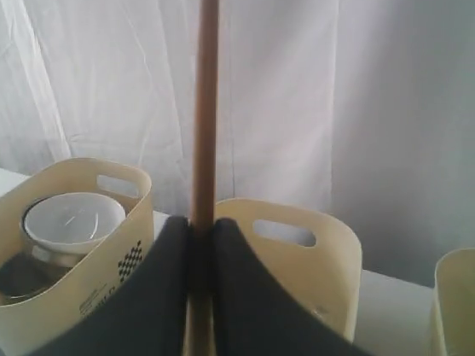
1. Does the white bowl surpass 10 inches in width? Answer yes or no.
No.
